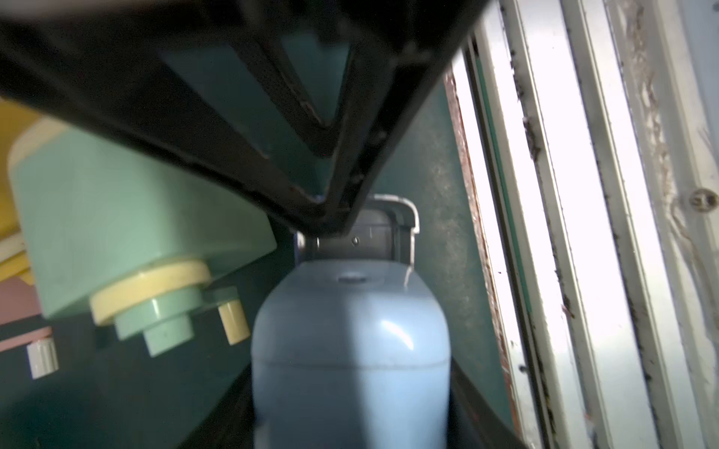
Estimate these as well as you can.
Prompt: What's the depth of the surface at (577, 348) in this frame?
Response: It's 130 millimetres away.

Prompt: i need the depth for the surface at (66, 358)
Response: 169 millimetres.

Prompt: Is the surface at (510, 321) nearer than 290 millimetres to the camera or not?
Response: Yep.

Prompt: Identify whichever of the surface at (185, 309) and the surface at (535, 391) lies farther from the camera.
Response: The surface at (535, 391) is the farther one.

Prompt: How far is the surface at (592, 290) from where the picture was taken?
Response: Looks like 127 millimetres.

